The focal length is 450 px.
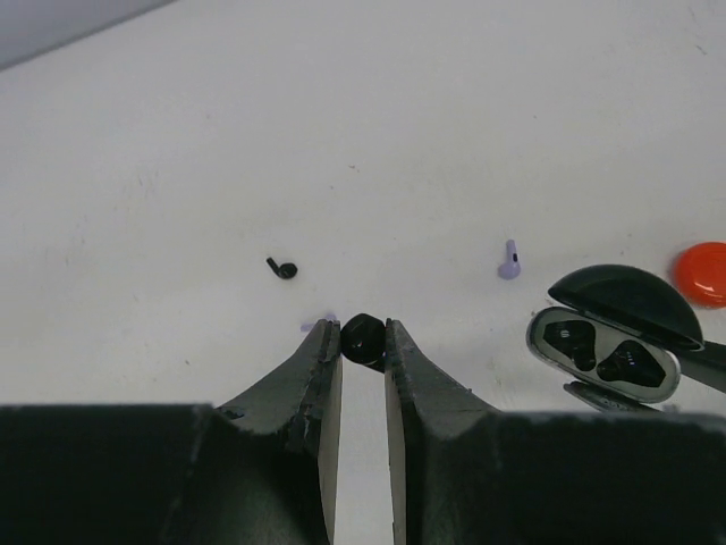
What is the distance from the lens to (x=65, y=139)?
50.3 cm

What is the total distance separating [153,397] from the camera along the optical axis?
15.78 inches

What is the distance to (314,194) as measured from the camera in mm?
421

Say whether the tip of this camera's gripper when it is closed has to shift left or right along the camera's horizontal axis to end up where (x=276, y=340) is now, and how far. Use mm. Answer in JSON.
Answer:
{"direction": "left", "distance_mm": 77}

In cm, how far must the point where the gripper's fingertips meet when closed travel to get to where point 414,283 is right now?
23.5

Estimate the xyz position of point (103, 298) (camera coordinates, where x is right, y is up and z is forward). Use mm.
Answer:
(-258, -21, 438)

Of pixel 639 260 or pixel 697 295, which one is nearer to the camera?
pixel 697 295

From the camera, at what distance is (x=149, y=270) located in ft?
1.430

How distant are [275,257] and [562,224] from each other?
25.2 centimetres

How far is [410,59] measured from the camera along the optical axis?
438mm

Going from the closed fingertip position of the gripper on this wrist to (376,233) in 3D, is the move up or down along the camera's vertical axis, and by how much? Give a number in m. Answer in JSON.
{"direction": "up", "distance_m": 0.057}

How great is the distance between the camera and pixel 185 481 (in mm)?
34

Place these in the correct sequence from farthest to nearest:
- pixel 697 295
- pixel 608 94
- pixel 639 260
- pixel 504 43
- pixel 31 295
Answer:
pixel 31 295, pixel 504 43, pixel 608 94, pixel 639 260, pixel 697 295

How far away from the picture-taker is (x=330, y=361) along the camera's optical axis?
0.110m

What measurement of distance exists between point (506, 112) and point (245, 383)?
336 mm

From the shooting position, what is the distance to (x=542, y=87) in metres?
0.403

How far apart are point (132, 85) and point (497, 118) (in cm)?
40.6

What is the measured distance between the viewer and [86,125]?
50.1cm

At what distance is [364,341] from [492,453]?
10.5 cm

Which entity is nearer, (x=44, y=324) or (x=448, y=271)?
(x=448, y=271)

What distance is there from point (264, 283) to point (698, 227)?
1.188 feet

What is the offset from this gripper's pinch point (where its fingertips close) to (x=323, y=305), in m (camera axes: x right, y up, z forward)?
(-0.035, -0.007, 0.241)

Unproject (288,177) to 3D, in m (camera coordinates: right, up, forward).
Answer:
(-0.072, 0.096, 0.431)

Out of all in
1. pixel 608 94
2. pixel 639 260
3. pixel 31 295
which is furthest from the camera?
pixel 31 295

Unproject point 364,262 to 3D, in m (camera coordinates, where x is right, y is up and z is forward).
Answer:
(0.001, 0.012, 0.394)

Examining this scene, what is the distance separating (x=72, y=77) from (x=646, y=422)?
2.175ft

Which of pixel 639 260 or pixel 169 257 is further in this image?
pixel 169 257
